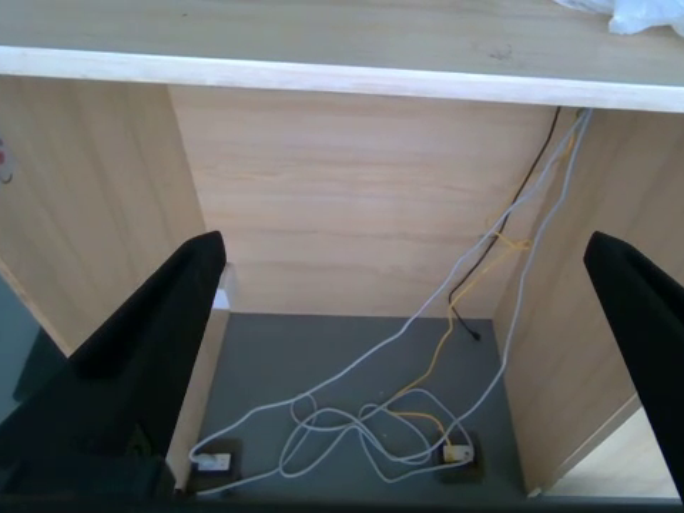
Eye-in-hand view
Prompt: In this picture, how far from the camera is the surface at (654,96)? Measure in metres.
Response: Approximately 0.308 metres.

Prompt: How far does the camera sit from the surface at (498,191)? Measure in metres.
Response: Approximately 1.014 metres.

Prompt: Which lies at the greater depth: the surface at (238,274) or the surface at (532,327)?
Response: The surface at (238,274).

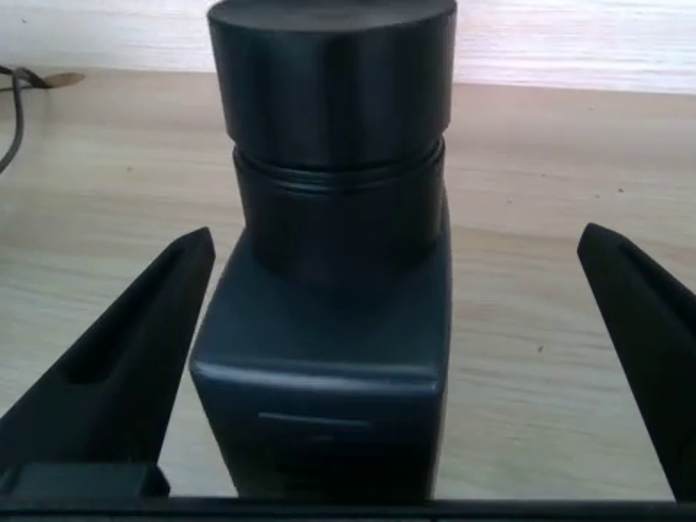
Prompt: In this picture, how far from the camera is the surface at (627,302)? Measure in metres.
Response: Approximately 0.100 metres.

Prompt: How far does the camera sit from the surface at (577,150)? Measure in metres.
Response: Approximately 0.312 metres.

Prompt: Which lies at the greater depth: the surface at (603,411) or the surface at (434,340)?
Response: The surface at (603,411).

